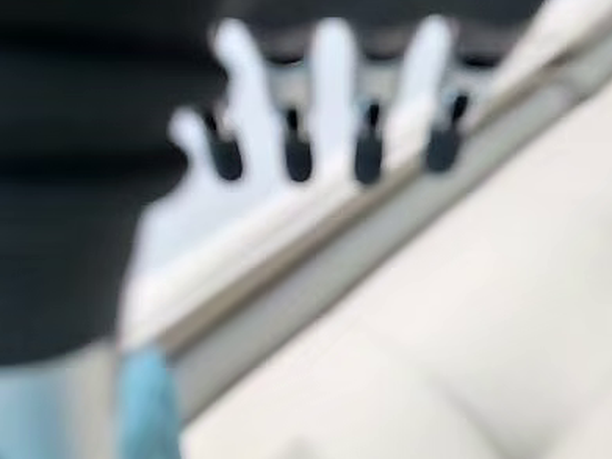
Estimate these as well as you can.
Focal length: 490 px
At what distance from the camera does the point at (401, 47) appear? 12.6 cm
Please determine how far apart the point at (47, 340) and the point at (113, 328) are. 0.8 cm
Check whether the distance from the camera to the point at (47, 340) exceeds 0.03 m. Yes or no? yes
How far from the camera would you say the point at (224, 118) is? 15.1 cm
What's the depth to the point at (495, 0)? 8.9 cm
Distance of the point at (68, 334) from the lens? 6.5 cm
